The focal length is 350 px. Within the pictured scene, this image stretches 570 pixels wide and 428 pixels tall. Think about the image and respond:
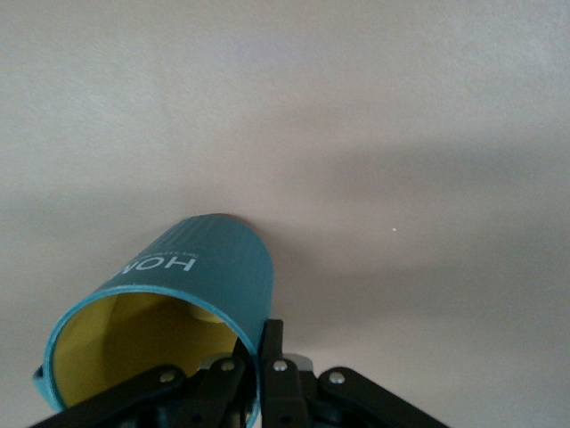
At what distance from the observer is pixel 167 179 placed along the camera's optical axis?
20.7cm

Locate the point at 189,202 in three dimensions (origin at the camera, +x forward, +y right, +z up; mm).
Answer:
(210, -60, 8)

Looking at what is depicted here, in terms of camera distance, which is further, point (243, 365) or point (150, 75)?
point (150, 75)

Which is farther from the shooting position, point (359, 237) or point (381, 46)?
point (359, 237)

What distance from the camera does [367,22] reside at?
18.0 centimetres

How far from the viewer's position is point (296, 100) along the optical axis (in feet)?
0.630

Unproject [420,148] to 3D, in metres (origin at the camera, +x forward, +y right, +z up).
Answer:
(0.195, 0.076, 0.038)

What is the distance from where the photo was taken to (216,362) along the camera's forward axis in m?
0.119

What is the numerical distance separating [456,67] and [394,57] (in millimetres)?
33

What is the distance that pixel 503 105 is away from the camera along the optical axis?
0.614 ft

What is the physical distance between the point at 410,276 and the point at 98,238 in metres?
0.199

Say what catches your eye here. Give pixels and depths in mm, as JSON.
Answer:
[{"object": "cup", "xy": [169, 312], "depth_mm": 200}]

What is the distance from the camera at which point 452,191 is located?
0.201 m

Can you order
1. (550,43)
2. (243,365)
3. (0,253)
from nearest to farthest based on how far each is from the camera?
(243,365) < (550,43) < (0,253)

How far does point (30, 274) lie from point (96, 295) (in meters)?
0.155

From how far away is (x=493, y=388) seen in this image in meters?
0.233

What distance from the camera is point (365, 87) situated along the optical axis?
0.188 metres

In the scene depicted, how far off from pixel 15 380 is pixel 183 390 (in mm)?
228
